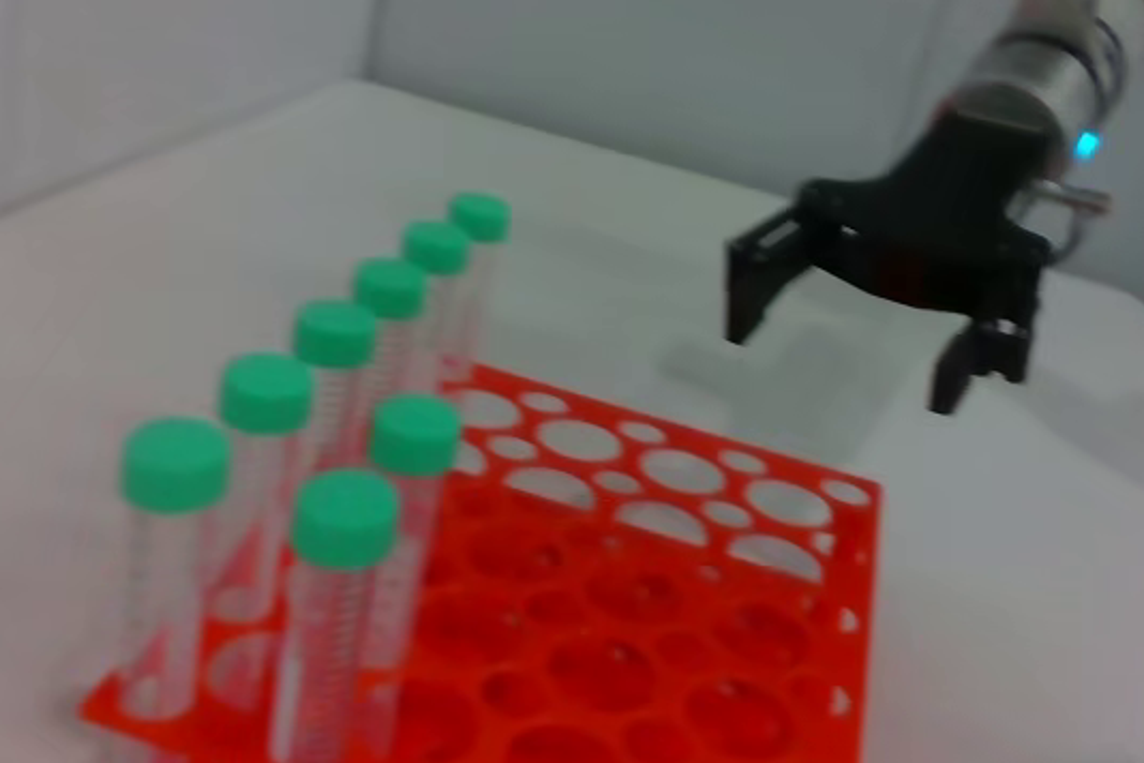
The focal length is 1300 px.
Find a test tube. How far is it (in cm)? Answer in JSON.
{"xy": [174, 461], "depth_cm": 26.7}
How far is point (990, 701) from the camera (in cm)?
44.7
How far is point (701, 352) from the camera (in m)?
0.645
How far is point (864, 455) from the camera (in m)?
0.586
